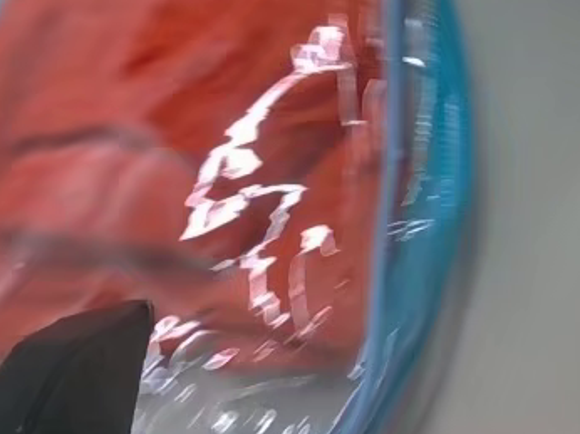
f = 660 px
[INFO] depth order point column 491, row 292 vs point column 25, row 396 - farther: point column 491, row 292
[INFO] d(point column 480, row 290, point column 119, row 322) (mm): 129
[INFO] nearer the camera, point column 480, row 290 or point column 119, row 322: point column 119, row 322
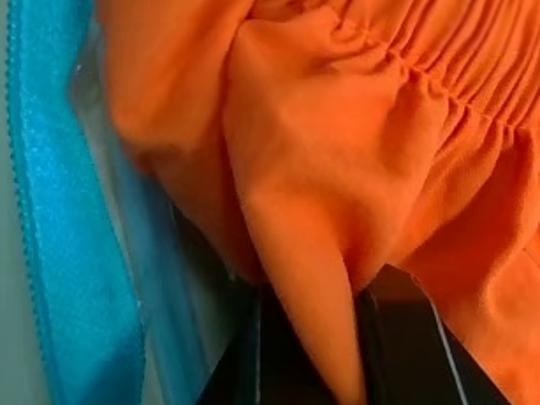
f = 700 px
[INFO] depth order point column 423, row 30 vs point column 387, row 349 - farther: point column 423, row 30
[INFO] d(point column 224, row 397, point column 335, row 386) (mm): 11
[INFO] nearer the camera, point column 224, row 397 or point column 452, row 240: point column 224, row 397
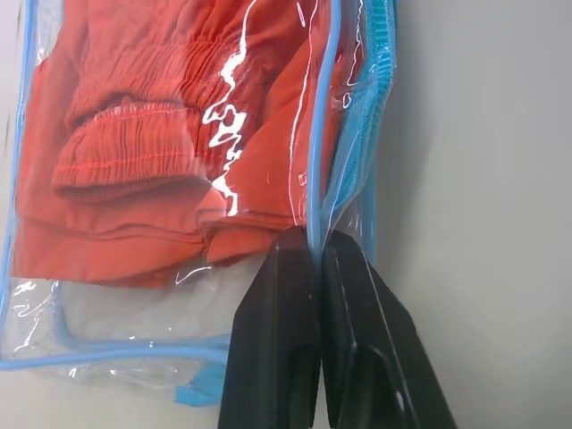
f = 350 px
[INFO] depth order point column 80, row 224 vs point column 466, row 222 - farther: point column 80, row 224
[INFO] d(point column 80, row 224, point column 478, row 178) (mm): 157
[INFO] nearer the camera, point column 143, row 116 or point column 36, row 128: point column 143, row 116
